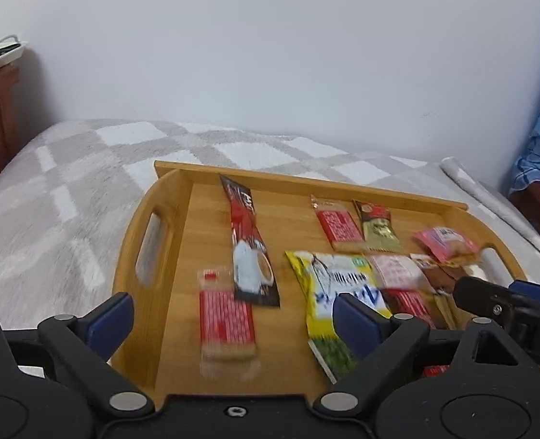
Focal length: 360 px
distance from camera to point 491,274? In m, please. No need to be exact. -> 0.33 m
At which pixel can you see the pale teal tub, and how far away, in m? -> The camera can't see the pale teal tub from here.
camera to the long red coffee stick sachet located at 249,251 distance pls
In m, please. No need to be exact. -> 0.28 m
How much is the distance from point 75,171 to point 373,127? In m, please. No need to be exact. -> 0.48 m
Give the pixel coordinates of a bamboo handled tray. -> 161,195
